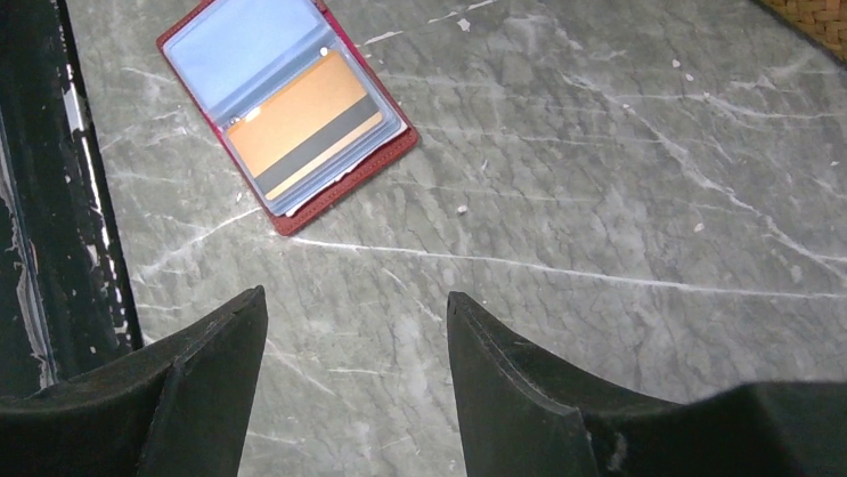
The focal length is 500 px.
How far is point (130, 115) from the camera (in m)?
0.333
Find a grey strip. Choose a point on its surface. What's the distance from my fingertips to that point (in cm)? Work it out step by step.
Where the fingertips would meet: at (353, 301), depth ≈ 14.9 cm
Grey strip: at (361, 110), depth ≈ 29.2 cm
Forward = object depth − fingertip depth = 29.2 − 14.9 = 14.3 cm
Right of the fingertips ≈ -0.1 cm
Down from the fingertips ≈ -9.5 cm
Distance = √(forward² + right² + down²) = √(14.3² + (-0.1)² + (-9.5)²) = 17.2 cm
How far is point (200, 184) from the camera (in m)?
0.323
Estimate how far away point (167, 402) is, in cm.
7.9
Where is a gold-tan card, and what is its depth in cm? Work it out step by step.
Pixel: (315, 116)
Opposite edges: (246, 167), (359, 83)
Apparent span = √((359 − 246)² + (167 − 83)²) = 141 px
Physical span ≈ 8.5 cm
Depth = focal length × physical span / apparent span = 500 × 8.5 / 141 = 30.1 cm
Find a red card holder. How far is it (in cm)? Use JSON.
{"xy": [334, 191], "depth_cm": 30.1}
